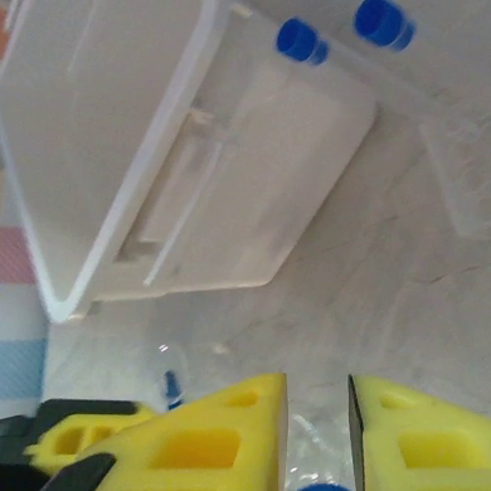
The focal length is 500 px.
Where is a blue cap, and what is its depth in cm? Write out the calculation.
Pixel: (383, 23)
Opposite edges: (357, 9), (411, 36)
Size in the image = √((411 − 357)² + (36 − 9)²) = 60 px
True size ≈ 2.1 cm
Distance = focal length × true size / size in the image = 500 × 2.1 / 60 = 17.5 cm
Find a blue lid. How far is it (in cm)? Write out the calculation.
Pixel: (299, 42)
Opposite edges: (281, 29), (325, 58)
Size in the image = √((325 − 281)² + (58 − 29)²) = 53 px
True size ≈ 2.1 cm
Distance = focal length × true size / size in the image = 500 × 2.1 / 53 = 19.8 cm
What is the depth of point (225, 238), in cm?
34.4
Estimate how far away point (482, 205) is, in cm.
28.8
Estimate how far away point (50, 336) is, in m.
0.738
